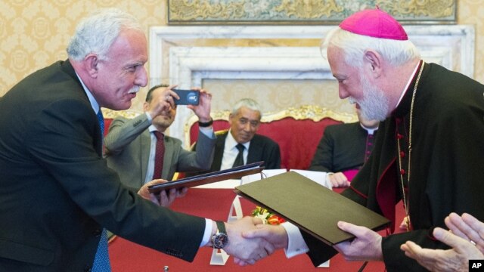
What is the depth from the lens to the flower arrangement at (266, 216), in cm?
270.5
